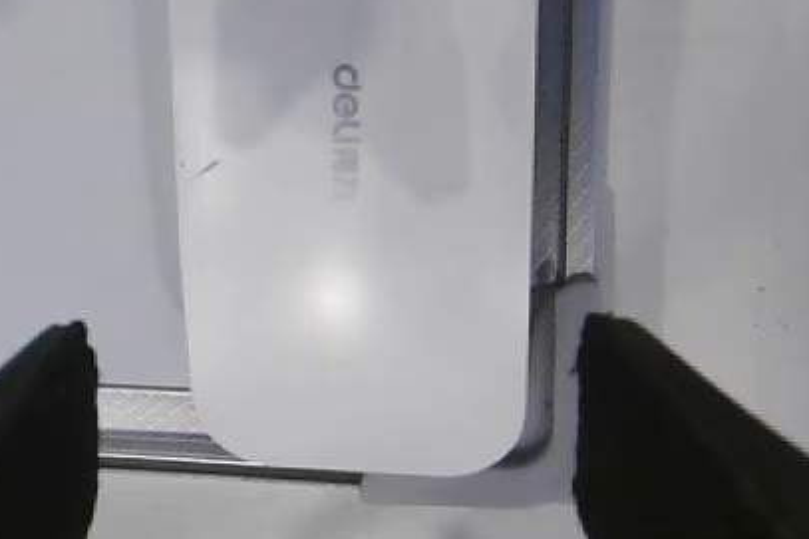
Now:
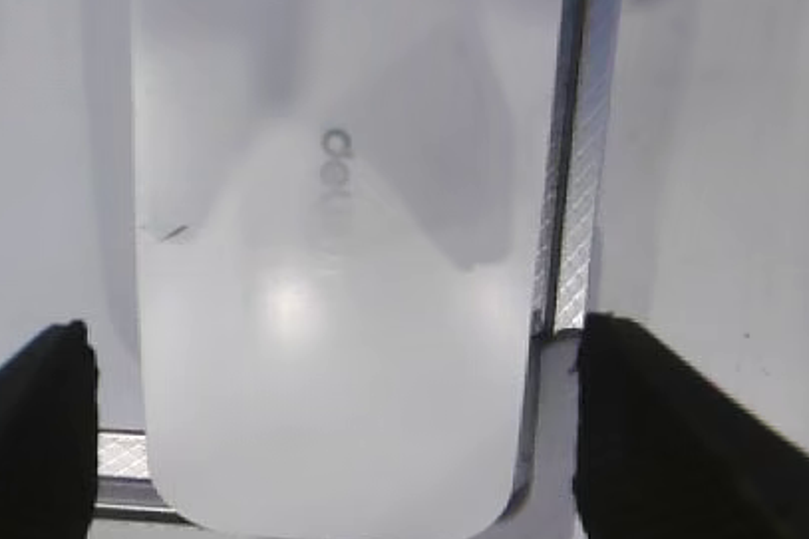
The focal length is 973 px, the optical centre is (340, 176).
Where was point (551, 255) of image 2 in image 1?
[560, 205]
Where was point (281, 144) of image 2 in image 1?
[299, 84]
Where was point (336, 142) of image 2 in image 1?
[346, 76]
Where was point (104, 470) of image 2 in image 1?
[155, 429]
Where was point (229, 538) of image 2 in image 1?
[272, 500]
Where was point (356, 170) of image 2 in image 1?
[364, 101]
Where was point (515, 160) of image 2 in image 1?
[509, 91]
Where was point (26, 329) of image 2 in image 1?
[84, 294]
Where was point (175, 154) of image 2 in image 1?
[207, 96]
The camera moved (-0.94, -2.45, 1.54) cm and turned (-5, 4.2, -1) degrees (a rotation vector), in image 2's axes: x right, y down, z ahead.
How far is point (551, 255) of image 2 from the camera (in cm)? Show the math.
Same point in image 1: (560, 205)
Lens distortion: small
Corrected for the turn = (560, 205) rotated by (5, -4.2, 1) degrees = (486, 123)
Shift in y = 123 - 255 = -132 px
Pixels from centre = 123 - 176 = -53 px
Depth = (focal length * move down - pixels from centre * move ahead) / shift = (973 * (-2.45) - (-53) * 1.54) / (-132) = (-2383.85 - (-81.62)) / (-132) = -2302.23 / (-132) = 17.4 cm
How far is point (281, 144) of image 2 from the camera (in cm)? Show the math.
Same point in image 1: (299, 84)
Lens distortion: small
Corrected for the turn = (299, 84) rotated by (5, -4.2, 1) degrees = (229, -5)
Shift in y = -5 - 144 = -149 px
Pixels from centre = -5 - 176 = -181 px
Depth = (focal length * move down - pixels from centre * move ahead) / shift = (973 * (-2.45) - (-181) * 1.54) / (-149) = (-2383.85 - (-278.74)) / (-149) = -2105.11 / (-149) = 14.1 cm
